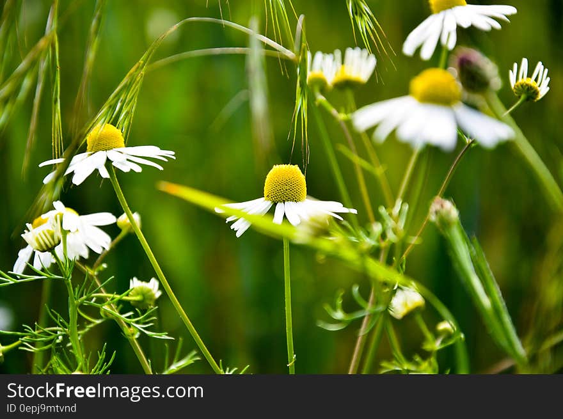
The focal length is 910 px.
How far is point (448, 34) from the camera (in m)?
0.184
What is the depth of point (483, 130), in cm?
14.0
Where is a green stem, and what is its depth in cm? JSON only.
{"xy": [160, 273], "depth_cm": 17.9}
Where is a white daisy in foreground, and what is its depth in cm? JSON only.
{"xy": [431, 116], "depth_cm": 14.5}
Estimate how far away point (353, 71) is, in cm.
21.9
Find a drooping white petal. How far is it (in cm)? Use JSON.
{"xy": [482, 126], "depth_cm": 14.2}
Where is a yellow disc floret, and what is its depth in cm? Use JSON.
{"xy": [436, 87], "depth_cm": 15.2}
